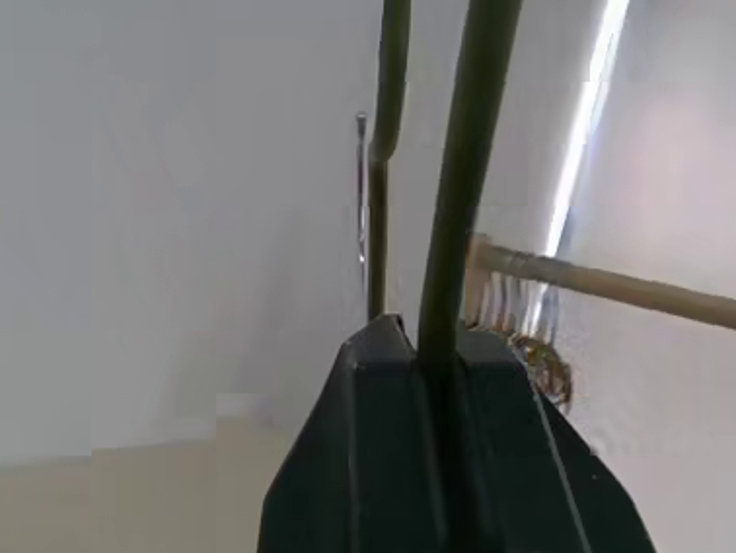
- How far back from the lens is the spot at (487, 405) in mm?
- Approximately 71 millimetres.
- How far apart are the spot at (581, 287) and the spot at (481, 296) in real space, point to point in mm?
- Roughly 108 millimetres.
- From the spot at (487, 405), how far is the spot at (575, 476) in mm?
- Around 10 millimetres, point to point.
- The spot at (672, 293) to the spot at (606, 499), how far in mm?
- About 785 millimetres, straight-line.
